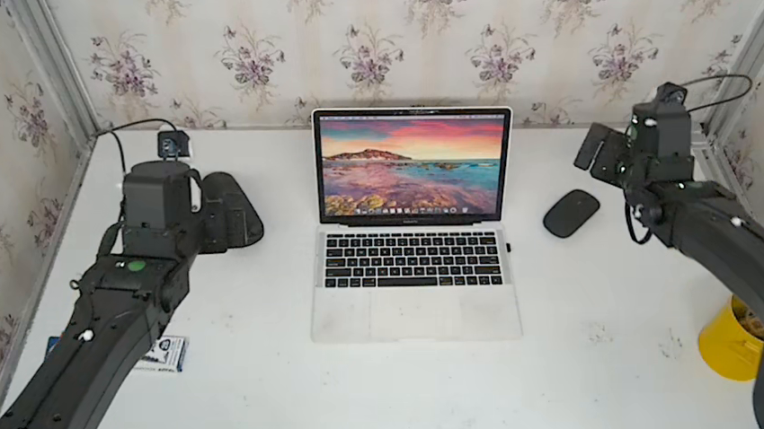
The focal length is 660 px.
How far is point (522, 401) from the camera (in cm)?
90.2
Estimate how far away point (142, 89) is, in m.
1.202
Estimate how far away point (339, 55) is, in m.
1.161
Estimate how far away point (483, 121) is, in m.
0.999
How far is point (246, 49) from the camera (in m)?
1.147
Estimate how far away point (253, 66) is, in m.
1.175
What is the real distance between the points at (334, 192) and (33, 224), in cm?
50.2
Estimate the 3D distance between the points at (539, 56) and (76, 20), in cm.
79.6
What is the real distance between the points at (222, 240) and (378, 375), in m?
0.322
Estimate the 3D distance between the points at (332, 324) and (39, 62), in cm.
65.9
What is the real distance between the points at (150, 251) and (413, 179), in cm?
49.5
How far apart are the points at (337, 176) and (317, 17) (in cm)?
28.0
